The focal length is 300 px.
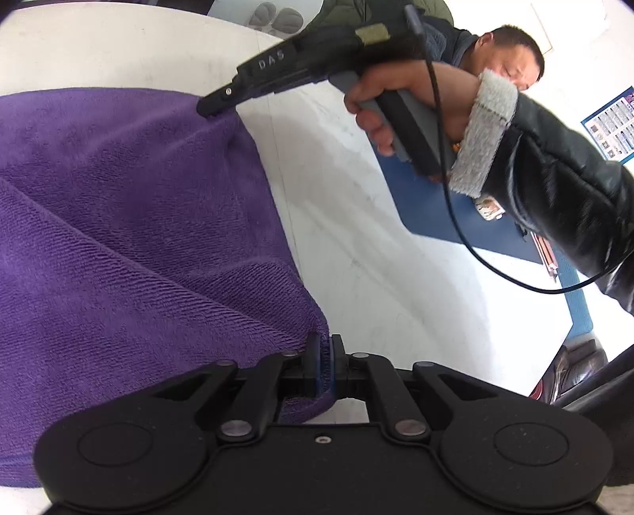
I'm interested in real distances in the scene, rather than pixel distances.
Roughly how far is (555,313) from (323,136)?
2.968 feet

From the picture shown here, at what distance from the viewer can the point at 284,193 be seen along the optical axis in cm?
24.9

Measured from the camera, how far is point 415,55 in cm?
15.8

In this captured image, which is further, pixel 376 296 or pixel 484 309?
pixel 484 309

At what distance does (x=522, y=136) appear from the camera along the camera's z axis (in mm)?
177

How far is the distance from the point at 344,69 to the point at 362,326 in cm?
20.1

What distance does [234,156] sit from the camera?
0.220 metres

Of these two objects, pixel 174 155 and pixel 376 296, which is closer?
pixel 174 155

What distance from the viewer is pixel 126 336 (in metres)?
0.130

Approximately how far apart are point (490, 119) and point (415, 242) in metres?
0.189

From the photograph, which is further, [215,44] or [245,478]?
[215,44]

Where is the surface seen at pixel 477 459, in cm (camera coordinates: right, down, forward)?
(3.1, 3.8, 4.5)

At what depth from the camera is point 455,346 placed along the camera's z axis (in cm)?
31.1

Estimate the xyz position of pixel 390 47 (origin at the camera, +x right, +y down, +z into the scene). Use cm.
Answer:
(4.4, -14.6, 14.8)

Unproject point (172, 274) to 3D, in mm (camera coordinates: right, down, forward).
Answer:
(-91, 2, 161)

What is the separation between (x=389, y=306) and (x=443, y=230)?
19.8 centimetres

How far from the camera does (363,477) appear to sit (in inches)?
1.79

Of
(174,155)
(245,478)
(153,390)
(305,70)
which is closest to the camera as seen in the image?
(245,478)

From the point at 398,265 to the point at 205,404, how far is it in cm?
26.4

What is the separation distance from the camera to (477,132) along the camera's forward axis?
0.184 meters

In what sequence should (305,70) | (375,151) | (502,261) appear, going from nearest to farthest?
(305,70) → (375,151) → (502,261)

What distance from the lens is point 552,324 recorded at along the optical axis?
0.664m

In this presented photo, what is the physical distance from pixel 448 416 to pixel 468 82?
223mm
